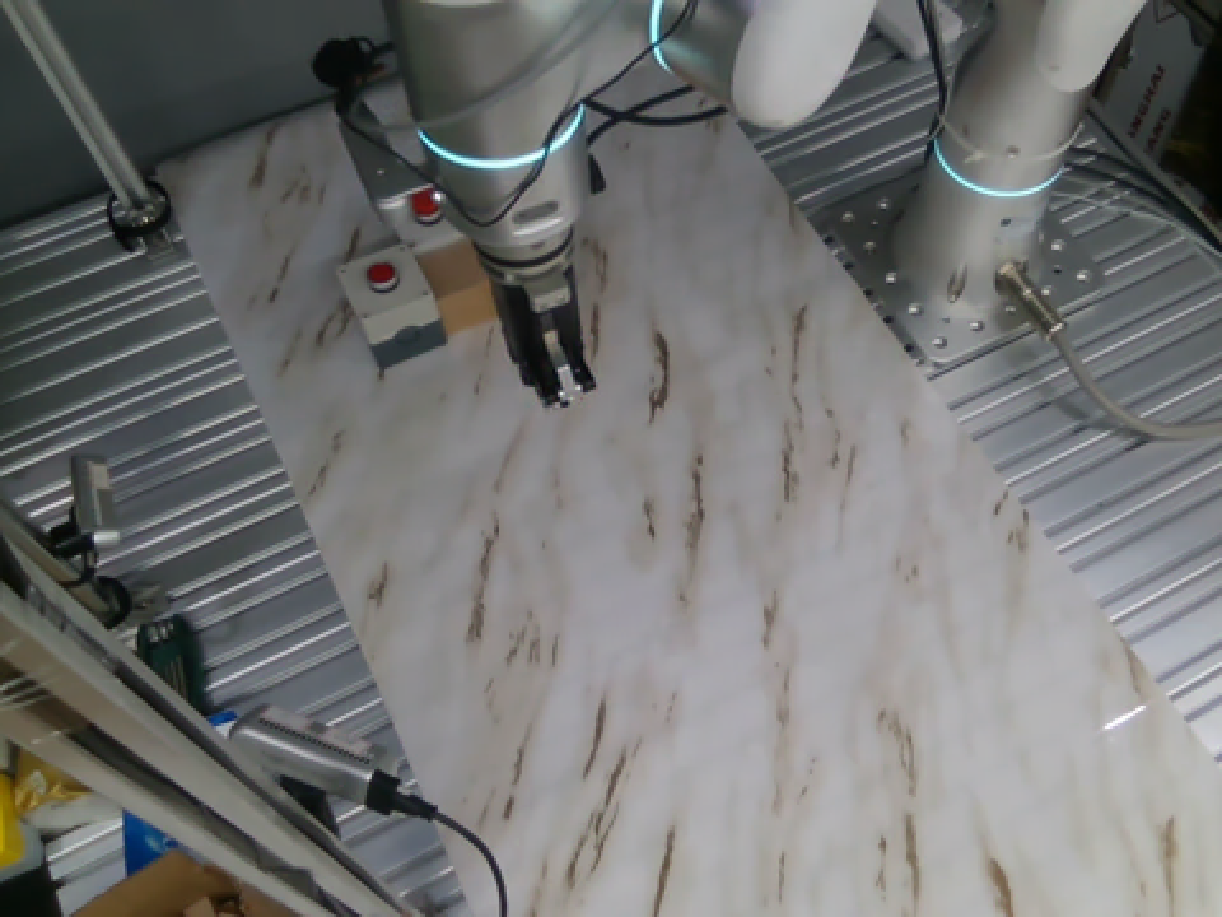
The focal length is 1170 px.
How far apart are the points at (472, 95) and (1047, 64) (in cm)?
53.0
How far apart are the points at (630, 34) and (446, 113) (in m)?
0.109
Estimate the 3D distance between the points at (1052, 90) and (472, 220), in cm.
53.0
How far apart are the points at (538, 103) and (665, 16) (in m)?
0.083
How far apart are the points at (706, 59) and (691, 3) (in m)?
0.029
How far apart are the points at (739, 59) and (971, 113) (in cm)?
48.1
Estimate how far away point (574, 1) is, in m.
0.608
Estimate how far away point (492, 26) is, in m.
0.590
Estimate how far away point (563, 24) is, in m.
0.615
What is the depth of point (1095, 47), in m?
0.944
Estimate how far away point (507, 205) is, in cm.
70.0
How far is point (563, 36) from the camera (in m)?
0.621
